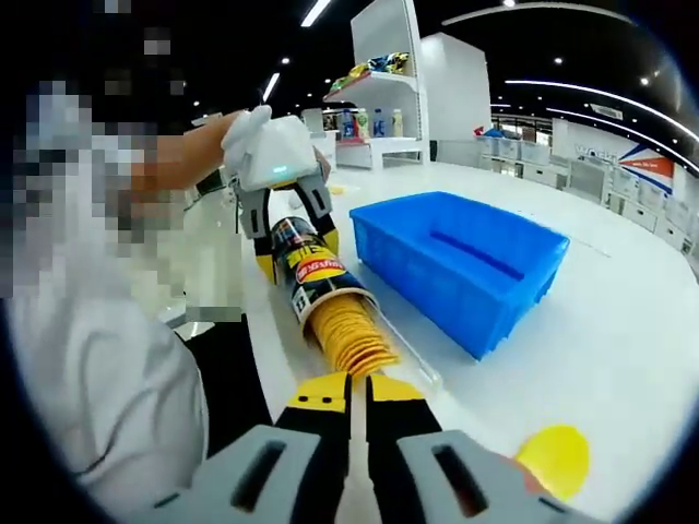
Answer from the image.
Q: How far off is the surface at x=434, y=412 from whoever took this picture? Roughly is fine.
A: ~13 cm
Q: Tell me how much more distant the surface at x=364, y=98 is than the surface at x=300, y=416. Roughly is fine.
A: ~118 cm
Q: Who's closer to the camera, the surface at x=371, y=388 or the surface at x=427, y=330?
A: the surface at x=371, y=388
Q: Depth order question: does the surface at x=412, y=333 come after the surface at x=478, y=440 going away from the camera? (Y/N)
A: Y
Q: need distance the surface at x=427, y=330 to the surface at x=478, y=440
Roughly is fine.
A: ~11 cm
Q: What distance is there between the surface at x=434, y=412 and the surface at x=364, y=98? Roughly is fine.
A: ~164 cm
